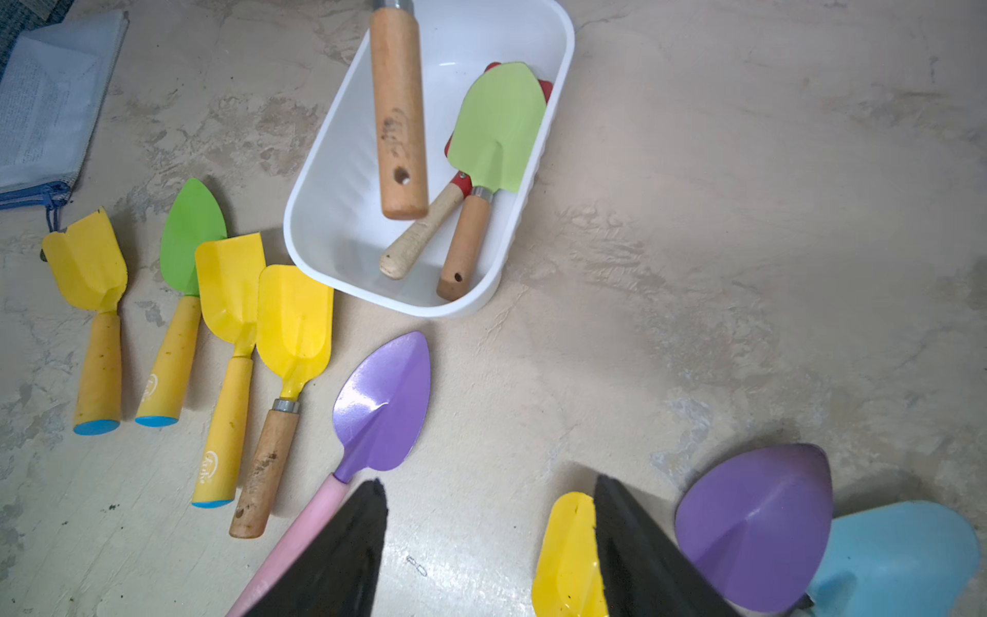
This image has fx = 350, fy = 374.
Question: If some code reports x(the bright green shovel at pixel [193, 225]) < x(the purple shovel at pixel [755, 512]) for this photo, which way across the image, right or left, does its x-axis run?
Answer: right

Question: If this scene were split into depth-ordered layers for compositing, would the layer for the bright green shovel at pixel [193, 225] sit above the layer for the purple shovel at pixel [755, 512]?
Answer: no

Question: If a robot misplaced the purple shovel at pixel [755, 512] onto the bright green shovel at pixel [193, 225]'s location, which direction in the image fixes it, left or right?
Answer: right

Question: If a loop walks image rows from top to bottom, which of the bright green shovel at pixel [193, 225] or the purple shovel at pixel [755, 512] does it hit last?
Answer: the purple shovel

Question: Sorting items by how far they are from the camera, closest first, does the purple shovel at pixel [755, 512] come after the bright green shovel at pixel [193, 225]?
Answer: no

